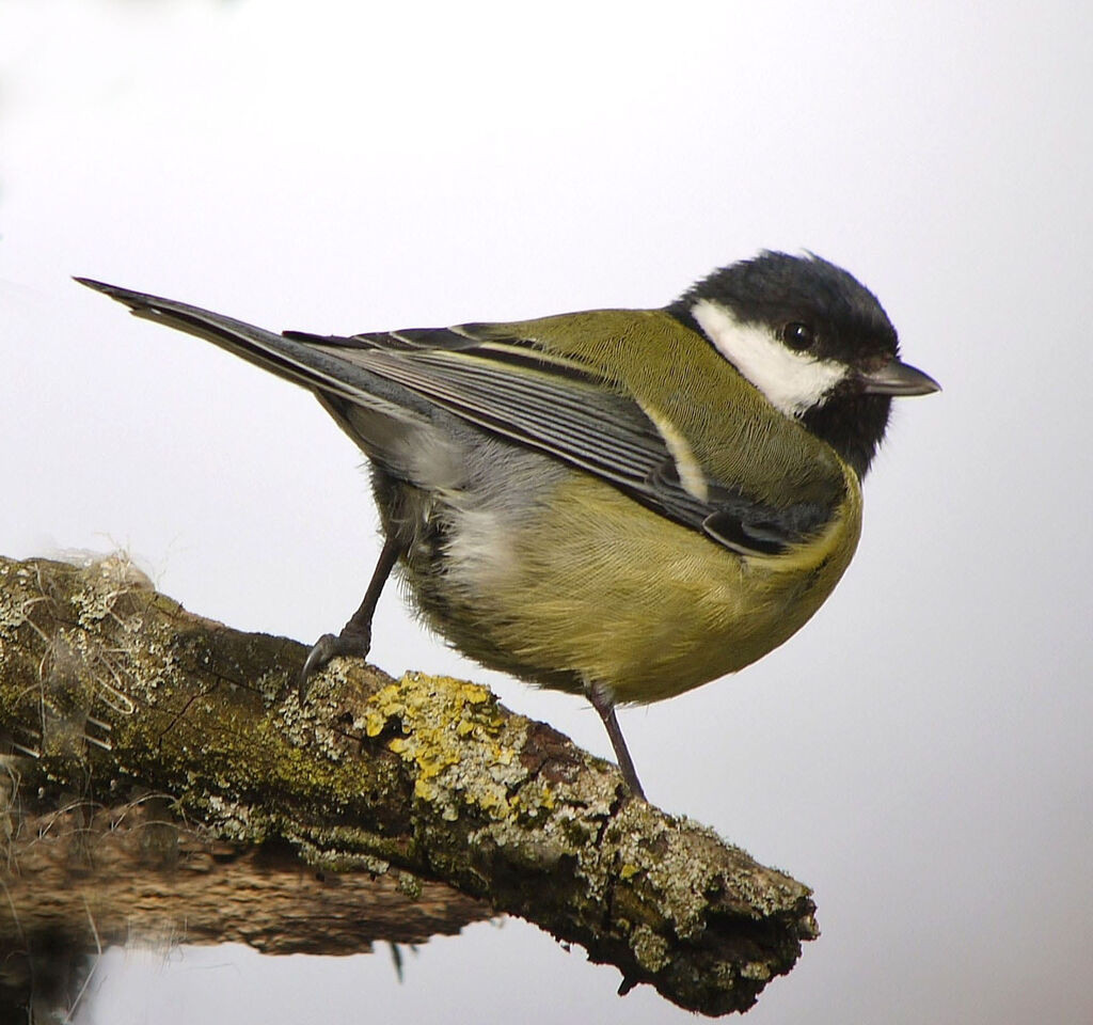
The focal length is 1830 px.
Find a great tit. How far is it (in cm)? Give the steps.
Pixel: (608, 468)
Endpoints: (91, 284), (937, 389)
Size in the image = sqrt((937 - 91)**2 + (389 - 284)**2) = 852 px
True size ~ 13.2 cm
Distance = focal length * true size / size in the image = 1830 * 13.2 / 852 = 28.4 cm
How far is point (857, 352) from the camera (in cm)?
31.3
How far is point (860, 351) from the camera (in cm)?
31.3
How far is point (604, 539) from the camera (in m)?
0.276
